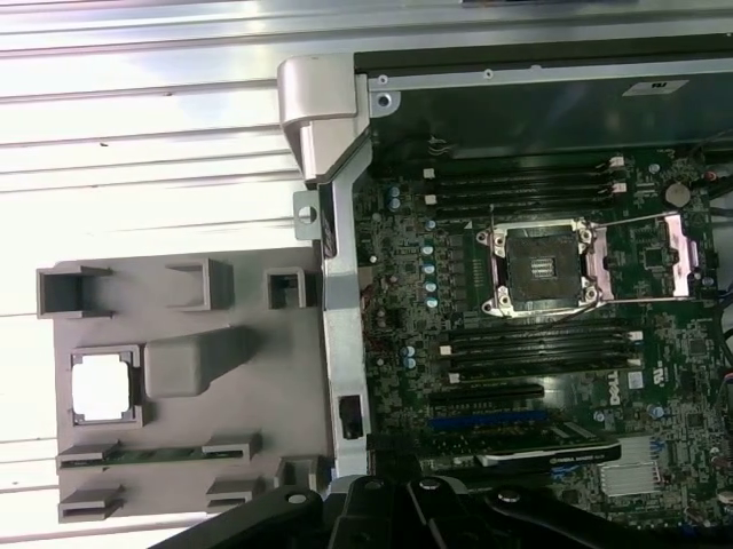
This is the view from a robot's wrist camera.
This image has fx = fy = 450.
the spot at (321, 500) depth estimate ... 4 inches
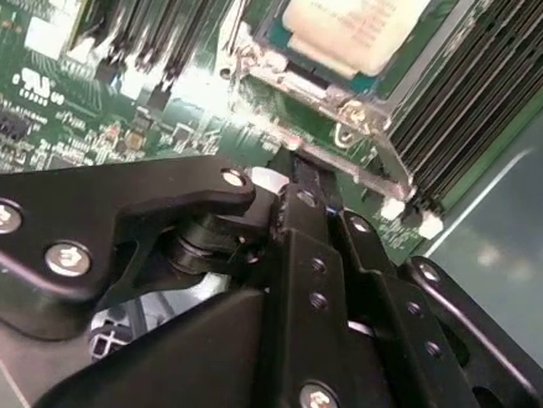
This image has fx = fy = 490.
the spot at (349, 298) depth estimate ... 4 inches
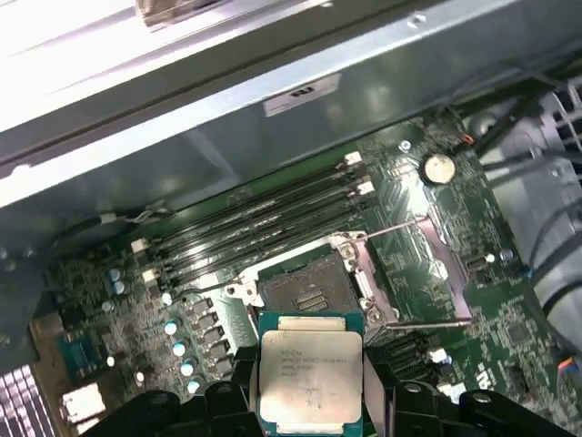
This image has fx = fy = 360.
the spot at (502, 237) depth estimate ... 10 inches
